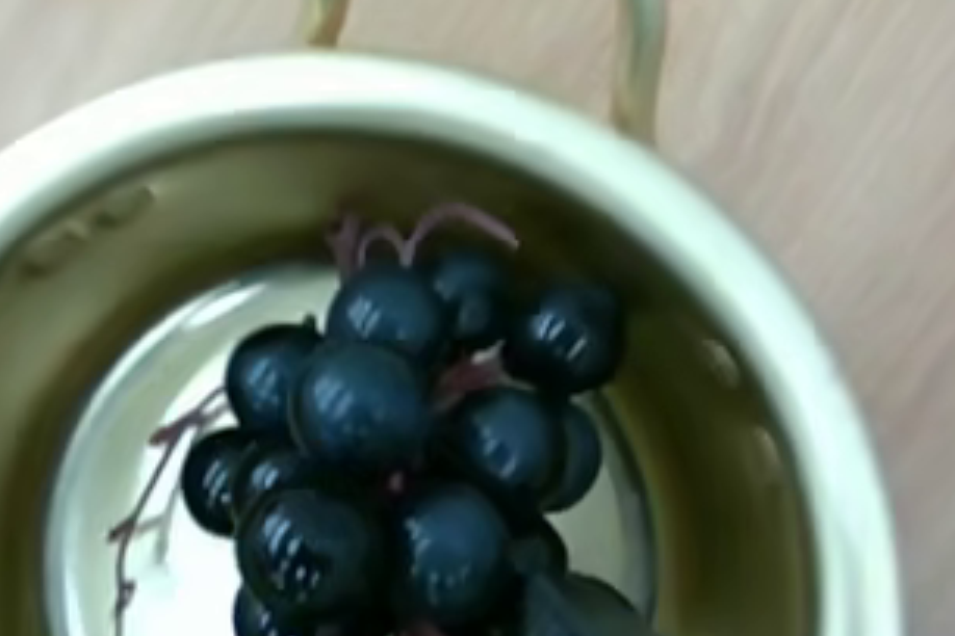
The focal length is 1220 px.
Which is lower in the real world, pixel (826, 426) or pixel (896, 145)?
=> Pixel (896, 145).
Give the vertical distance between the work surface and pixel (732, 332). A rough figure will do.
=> 7 centimetres.
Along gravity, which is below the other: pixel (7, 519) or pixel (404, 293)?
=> Pixel (7, 519).
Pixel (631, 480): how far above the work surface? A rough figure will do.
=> 0 centimetres.
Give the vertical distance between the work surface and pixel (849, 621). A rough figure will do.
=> 7 centimetres.
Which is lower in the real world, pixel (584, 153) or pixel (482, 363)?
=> Pixel (482, 363).
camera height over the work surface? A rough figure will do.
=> 25 centimetres.
